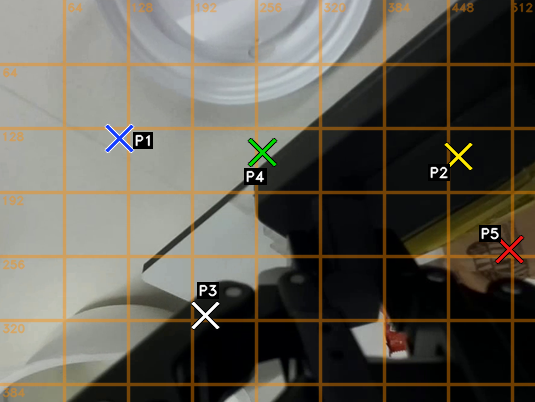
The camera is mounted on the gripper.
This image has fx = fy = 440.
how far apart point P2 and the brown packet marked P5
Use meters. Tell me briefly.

0.076 m

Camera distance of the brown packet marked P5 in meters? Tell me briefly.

Depth: 0.208 m.

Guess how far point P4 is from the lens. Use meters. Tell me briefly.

About 0.212 m.

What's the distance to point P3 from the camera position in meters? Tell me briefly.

About 0.110 m.

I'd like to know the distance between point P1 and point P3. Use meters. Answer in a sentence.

It comes to 0.119 m.

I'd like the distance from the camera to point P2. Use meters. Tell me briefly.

About 0.159 m from the camera.

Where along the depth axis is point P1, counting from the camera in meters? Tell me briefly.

Somewhere near 0.200 m.

